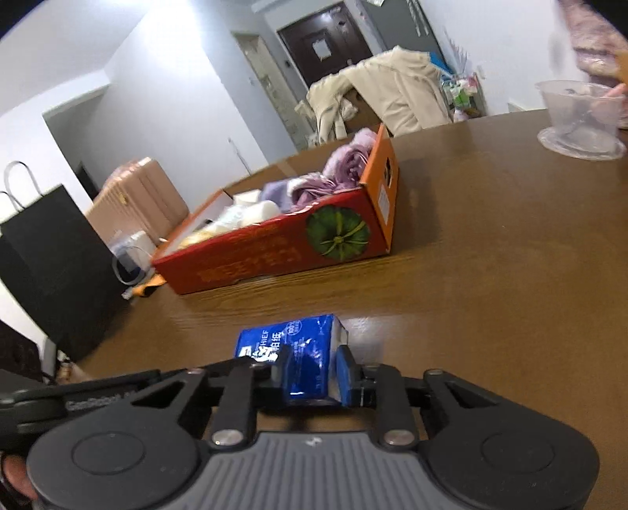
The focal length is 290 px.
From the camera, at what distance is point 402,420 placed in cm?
6.3

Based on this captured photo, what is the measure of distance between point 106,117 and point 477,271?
166.20 inches

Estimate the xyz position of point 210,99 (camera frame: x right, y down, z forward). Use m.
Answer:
(-1.025, -1.801, 2.298)

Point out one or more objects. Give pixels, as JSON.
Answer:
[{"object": "clear cup", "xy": [581, 118]}]

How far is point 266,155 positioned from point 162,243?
7.777ft

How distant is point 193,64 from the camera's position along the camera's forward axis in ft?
6.713

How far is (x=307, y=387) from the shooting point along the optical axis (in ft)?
0.441

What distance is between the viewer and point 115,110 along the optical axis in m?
2.473

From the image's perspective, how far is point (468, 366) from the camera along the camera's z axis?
147 millimetres

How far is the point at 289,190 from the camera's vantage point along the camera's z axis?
37.9cm

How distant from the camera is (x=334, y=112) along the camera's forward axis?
0.953m

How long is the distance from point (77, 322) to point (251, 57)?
12.743 ft

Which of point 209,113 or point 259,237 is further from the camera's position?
point 209,113

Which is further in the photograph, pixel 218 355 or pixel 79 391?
pixel 218 355

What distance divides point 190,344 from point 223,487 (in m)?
0.282

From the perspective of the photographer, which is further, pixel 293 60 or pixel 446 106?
pixel 293 60

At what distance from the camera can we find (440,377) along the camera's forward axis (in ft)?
0.284

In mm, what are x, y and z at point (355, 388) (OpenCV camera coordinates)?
(13, 35, 92)
